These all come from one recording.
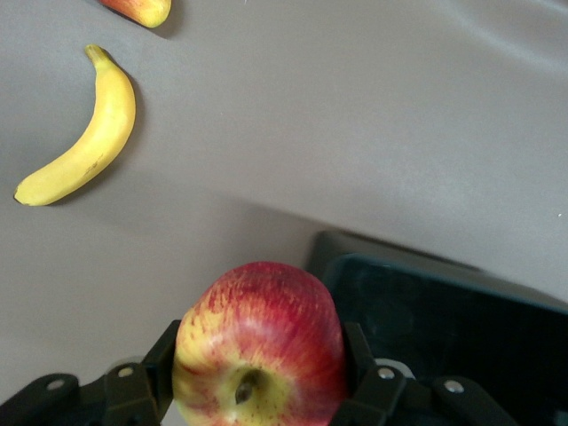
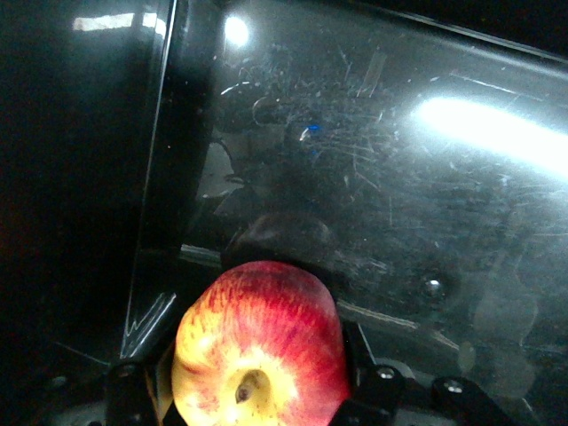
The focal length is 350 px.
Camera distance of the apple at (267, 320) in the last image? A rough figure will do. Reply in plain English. The camera is 12 cm from the apple at (267, 320) in the last image.
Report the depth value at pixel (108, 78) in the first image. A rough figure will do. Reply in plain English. Close to 35 cm.
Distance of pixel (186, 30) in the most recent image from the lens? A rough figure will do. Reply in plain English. The camera is 15 cm from pixel (186, 30) in the most recent image.
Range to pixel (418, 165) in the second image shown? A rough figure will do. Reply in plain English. Somewhere near 15 cm.
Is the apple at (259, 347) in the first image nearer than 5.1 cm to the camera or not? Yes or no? no
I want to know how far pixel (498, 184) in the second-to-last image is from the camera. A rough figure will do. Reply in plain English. The depth is 45 cm.
